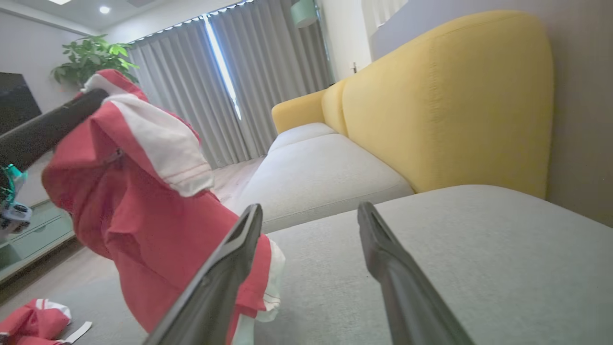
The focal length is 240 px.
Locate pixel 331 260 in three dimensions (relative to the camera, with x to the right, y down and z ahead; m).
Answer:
(0.033, 0.094, 0.324)

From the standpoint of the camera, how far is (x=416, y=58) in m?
0.536

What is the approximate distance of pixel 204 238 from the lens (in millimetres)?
180

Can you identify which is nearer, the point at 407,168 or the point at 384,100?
the point at 407,168

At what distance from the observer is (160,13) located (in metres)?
3.012

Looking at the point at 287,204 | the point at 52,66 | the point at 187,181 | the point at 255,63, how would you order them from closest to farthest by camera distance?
the point at 187,181 < the point at 287,204 < the point at 52,66 < the point at 255,63

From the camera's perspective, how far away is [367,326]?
0.733 feet

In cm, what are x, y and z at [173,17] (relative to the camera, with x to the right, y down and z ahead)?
(-177.2, -230.6, 303.5)

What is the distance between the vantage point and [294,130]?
7.868ft

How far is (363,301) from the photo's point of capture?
0.822ft

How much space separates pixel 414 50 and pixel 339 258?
528 mm

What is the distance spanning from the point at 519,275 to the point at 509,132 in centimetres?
43.0

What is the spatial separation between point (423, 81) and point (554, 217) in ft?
1.185

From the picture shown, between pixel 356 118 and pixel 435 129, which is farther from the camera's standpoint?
pixel 356 118

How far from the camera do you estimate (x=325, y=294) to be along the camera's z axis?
10.64 inches

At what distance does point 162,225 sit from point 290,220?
471 millimetres

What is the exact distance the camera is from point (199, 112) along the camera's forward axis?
347.1 cm
